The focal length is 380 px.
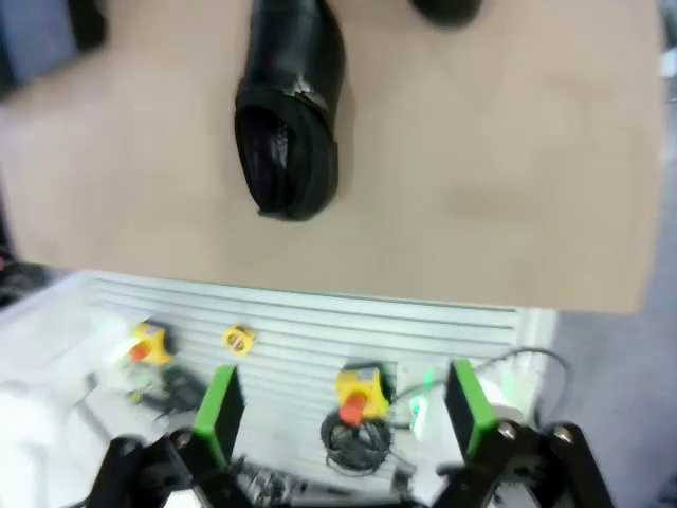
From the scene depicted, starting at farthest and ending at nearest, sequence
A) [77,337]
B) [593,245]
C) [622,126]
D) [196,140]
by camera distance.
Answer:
[77,337] → [196,140] → [593,245] → [622,126]

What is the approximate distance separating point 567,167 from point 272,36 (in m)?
0.31

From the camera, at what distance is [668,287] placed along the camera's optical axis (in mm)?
1049

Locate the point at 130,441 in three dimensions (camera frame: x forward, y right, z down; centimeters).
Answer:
(9.3, -6.1, 5.3)

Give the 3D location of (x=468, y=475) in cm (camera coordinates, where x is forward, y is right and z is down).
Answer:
(8.1, 3.2, 5.3)

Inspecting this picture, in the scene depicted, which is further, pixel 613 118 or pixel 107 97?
pixel 107 97

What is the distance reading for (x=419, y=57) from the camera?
0.33 metres

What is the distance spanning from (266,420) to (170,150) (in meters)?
0.62

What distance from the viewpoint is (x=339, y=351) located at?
26.33 inches

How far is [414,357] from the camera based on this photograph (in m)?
0.62

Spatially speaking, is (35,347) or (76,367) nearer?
(76,367)

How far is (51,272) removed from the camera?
2431mm

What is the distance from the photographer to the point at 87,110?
480 mm

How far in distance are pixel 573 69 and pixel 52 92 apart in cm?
76.6

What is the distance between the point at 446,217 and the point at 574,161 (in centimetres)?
14.7

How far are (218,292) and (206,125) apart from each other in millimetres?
369

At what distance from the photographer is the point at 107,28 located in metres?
0.41

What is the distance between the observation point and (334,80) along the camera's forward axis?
0.34 meters

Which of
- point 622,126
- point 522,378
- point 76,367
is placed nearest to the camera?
point 622,126

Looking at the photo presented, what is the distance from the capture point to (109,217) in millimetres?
544

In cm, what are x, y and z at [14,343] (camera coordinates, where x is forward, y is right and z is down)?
(133.5, -156.1, 39.3)

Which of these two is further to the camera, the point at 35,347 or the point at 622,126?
the point at 35,347

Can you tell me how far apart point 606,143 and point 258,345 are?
663 mm
